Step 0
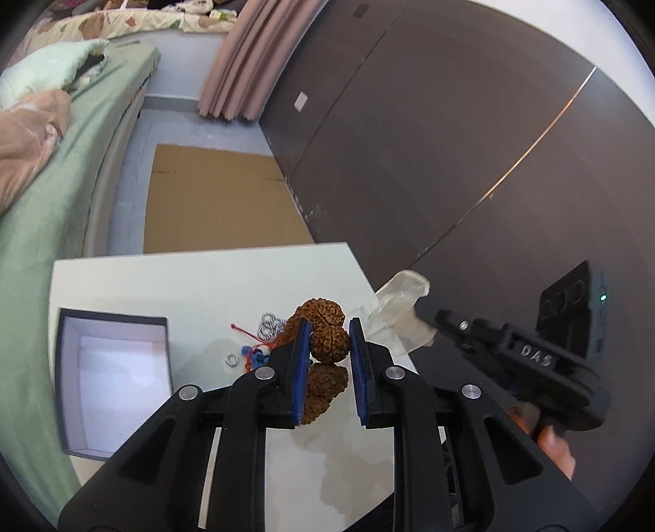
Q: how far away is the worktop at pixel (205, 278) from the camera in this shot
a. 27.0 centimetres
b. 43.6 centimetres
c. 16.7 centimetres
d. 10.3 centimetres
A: a
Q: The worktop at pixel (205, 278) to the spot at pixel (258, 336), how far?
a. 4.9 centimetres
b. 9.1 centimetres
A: b
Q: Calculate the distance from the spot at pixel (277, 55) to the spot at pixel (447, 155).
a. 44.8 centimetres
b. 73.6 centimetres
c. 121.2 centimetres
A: c
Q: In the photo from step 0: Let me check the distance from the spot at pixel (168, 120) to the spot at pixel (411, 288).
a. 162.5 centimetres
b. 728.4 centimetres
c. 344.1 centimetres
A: a
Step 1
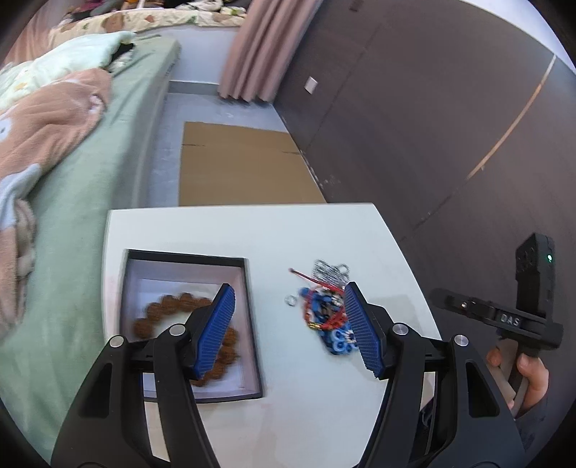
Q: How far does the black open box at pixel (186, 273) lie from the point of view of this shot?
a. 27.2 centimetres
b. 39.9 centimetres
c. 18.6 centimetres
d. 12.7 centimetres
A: c
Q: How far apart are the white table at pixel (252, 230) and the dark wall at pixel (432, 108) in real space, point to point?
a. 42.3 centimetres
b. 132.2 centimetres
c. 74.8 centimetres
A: c
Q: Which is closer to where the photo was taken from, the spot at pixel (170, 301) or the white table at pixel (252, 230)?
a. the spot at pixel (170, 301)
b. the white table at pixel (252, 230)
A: a
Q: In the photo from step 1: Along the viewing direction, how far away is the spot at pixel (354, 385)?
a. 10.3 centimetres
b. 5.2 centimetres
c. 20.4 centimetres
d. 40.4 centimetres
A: c
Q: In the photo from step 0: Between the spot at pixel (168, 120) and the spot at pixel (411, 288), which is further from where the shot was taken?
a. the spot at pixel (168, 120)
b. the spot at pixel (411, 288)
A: a
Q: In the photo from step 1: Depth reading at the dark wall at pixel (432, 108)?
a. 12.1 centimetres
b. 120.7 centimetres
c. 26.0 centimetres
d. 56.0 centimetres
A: d
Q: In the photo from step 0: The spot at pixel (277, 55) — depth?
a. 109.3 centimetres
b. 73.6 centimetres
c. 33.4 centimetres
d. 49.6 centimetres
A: a
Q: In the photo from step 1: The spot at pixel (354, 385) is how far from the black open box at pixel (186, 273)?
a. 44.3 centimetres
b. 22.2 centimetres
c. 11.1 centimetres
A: b
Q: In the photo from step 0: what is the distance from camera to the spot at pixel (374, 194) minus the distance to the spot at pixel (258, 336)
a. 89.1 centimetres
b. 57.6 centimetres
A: b
